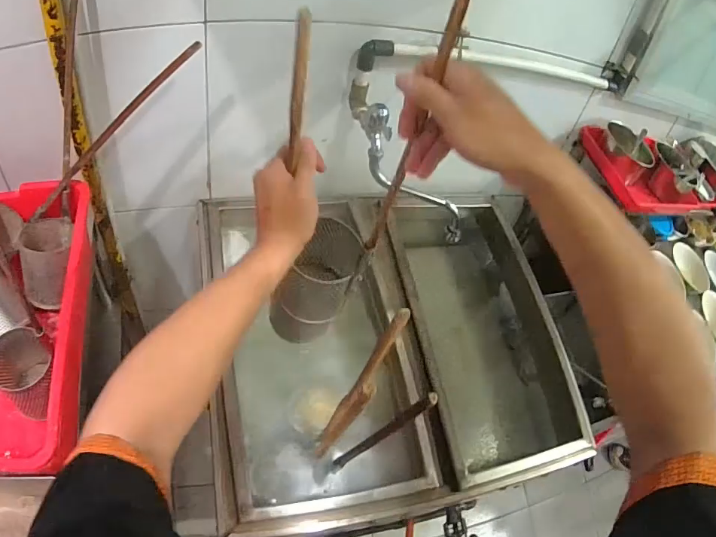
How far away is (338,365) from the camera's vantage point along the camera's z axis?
75.4 centimetres

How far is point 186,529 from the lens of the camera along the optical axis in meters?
1.148

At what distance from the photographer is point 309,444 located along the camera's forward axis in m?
0.671

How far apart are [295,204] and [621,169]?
87.1cm

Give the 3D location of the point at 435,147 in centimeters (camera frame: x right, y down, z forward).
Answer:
(6.8, -10.0, 37.9)

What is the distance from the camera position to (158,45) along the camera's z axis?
1.906 feet

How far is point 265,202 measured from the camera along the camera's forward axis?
0.451m

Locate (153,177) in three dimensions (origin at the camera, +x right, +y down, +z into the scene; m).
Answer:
(-0.369, -0.169, 0.777)

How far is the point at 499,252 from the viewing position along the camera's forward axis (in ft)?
3.494

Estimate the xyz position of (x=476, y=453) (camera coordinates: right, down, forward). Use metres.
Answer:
(0.219, 0.317, 0.753)

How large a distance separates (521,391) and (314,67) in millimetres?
714

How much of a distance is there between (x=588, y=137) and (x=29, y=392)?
1166mm

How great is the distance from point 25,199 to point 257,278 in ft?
1.494

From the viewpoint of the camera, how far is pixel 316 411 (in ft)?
2.312

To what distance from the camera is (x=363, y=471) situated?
658 mm

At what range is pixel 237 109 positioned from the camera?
2.338 feet
